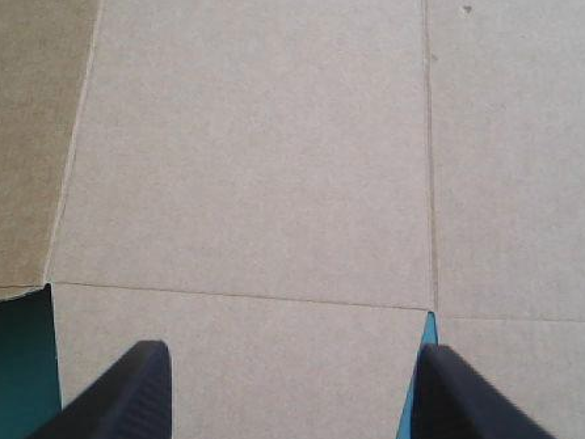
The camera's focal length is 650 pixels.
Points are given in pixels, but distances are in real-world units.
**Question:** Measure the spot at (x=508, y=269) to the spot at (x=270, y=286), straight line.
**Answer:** 11.5 centimeters.

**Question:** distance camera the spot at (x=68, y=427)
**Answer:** 8.7 centimeters.

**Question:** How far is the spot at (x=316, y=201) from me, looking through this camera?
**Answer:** 33.0 centimeters.

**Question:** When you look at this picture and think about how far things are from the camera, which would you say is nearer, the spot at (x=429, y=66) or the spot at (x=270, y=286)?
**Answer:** The spot at (x=270, y=286).

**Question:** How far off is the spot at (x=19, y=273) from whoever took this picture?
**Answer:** 30.9 centimeters.

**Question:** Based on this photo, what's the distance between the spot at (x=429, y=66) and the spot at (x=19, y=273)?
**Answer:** 24.1 centimeters.

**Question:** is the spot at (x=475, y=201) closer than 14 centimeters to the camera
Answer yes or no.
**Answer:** No.

